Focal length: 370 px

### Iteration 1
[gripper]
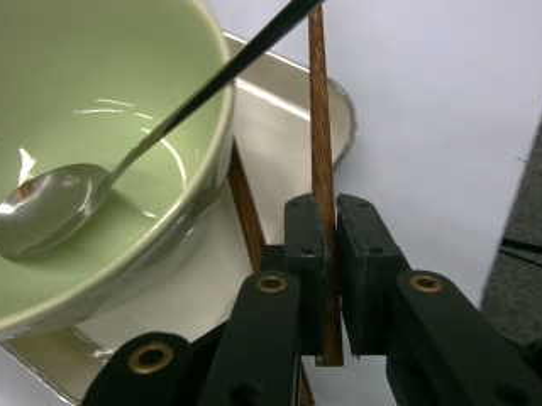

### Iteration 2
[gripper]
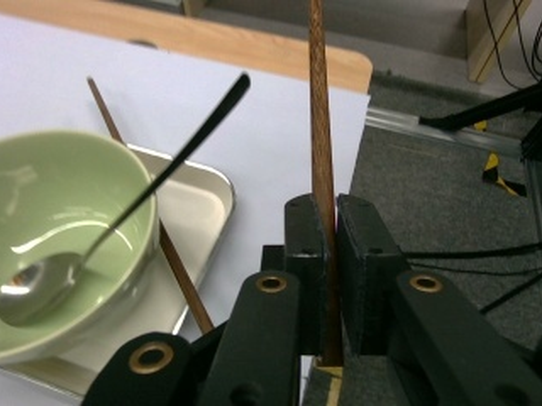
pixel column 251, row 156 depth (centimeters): 28.7

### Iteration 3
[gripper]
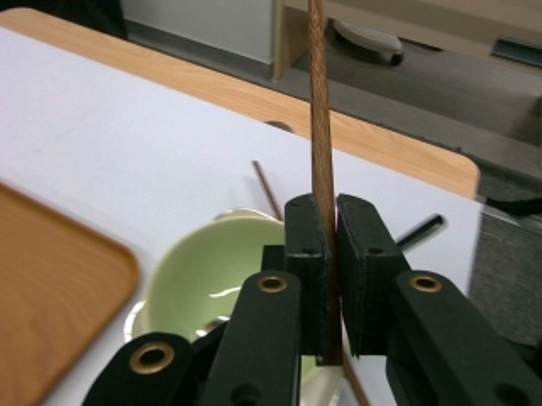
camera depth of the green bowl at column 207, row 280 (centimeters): 27.1
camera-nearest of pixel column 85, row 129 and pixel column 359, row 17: pixel column 85, row 129

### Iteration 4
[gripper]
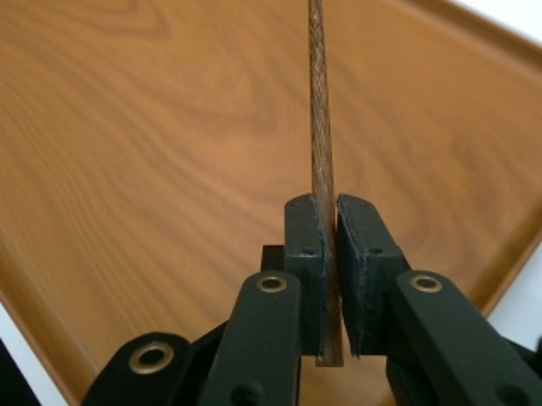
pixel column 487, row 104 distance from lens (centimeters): 18.4
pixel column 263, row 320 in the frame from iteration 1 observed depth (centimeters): 6.1
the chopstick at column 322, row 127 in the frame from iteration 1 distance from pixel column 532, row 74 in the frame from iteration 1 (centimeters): 13.7
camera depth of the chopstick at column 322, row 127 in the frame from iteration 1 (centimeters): 12.0
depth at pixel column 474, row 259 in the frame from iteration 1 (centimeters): 13.9
